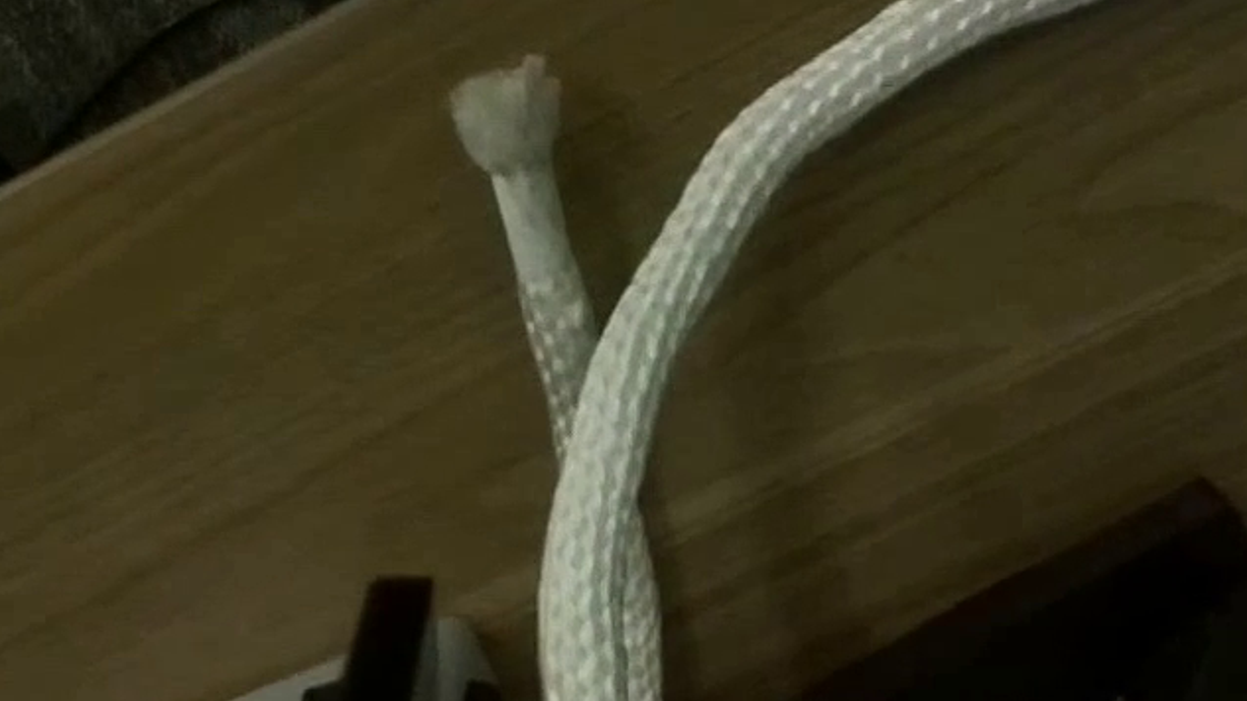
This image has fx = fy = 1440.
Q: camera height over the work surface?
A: 10.9 inches.
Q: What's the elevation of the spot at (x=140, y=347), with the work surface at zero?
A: 0.0 inches.
